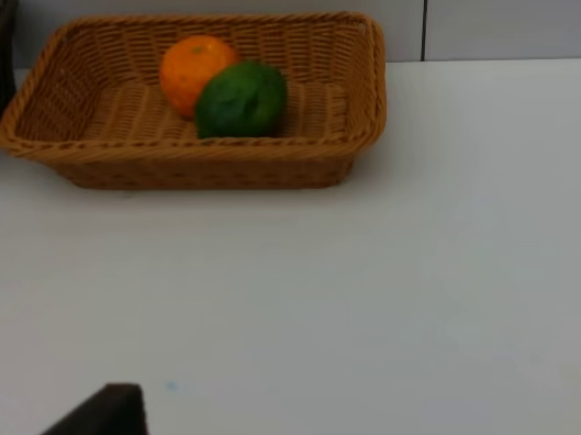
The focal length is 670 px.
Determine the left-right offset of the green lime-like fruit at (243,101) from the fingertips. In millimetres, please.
76 millimetres left
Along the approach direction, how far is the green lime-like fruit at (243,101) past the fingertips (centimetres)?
42.7 centimetres
